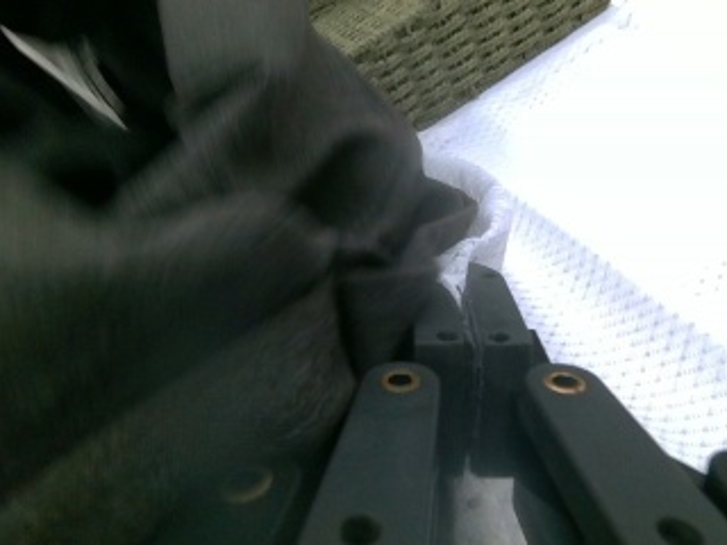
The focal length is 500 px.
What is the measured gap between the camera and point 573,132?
0.27m

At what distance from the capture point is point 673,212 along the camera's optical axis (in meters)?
0.22

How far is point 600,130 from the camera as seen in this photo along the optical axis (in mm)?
265

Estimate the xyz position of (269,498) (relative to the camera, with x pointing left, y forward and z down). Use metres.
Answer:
(0.010, 0.055, 0.025)

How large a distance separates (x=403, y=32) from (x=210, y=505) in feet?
0.95

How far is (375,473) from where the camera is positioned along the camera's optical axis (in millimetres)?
56

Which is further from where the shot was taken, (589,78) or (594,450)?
(589,78)

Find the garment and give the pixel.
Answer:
(212, 205)

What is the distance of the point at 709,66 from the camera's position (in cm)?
26.1

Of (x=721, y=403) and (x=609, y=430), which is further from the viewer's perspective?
(x=721, y=403)

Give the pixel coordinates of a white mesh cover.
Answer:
(721, 248)

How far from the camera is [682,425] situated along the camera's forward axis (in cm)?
16.6

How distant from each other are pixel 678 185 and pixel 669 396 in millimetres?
110

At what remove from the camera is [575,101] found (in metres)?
0.29

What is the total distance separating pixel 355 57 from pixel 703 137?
192mm

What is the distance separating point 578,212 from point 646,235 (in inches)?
1.35

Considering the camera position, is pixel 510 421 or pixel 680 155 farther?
pixel 680 155

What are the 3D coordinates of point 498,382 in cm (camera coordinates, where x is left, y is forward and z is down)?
(-2.2, 8.0, 1.8)

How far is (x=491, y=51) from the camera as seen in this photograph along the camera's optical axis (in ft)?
1.05
